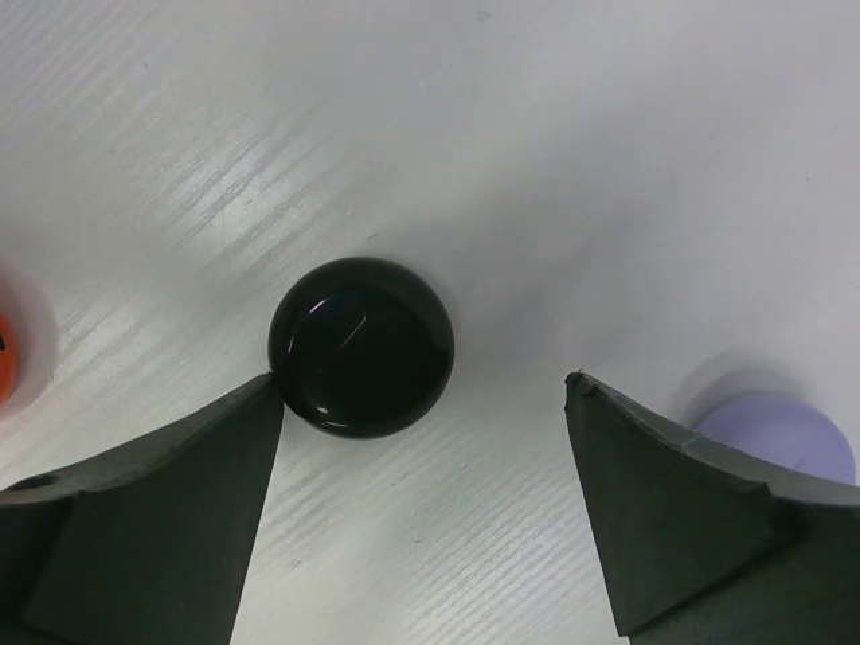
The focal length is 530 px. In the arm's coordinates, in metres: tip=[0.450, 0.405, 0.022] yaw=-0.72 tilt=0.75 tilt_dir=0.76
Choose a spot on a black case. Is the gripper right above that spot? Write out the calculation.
Black case: at (360, 347)
Where the gripper would land: (423, 383)
Offset right in the image ≈ -0.017 m
Offset up in the image ≈ 0.013 m
Image right, in the arm's axes = (cos(yaw), sin(yaw)) = (cos(-0.72), sin(-0.72)) = (0.752, -0.659)
Image up, in the arm's axes = (-sin(yaw), cos(yaw)) = (0.659, 0.752)
Move = offset right × image right + offset up × image up = -0.017 × (0.752, -0.659) + 0.013 × (0.659, 0.752) = (-0.004, 0.021) m
New position = tip + move = (0.450, 0.405) + (-0.004, 0.021) = (0.446, 0.426) m
Distance to move = √((-0.004)² + 0.021²) = 0.021 m
Lined up (within 0.02 m)? 0.021 ≥ 0.02, so no
